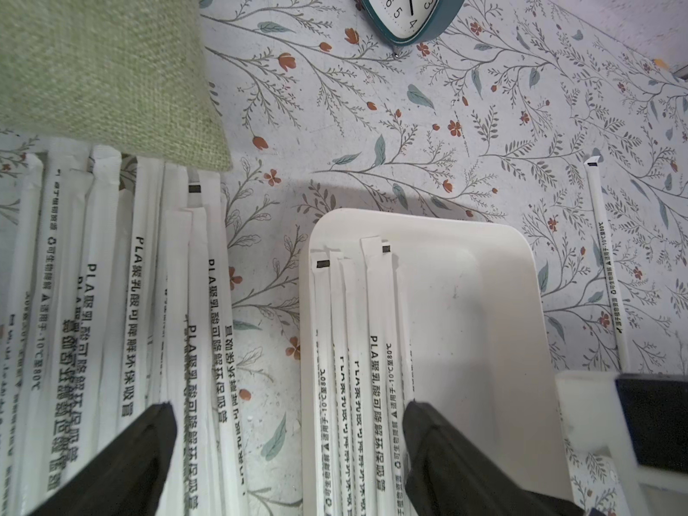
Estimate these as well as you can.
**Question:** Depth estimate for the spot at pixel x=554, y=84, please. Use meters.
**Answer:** 0.388 m.

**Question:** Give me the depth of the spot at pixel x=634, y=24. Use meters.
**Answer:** 0.514 m.

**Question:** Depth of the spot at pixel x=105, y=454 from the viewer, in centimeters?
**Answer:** 6.2 cm.

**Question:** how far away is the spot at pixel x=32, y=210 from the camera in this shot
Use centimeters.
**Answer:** 13.3 cm.

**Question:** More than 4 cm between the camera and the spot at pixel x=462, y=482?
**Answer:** Yes.

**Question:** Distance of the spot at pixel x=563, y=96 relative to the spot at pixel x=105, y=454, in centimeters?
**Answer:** 50.8 cm.

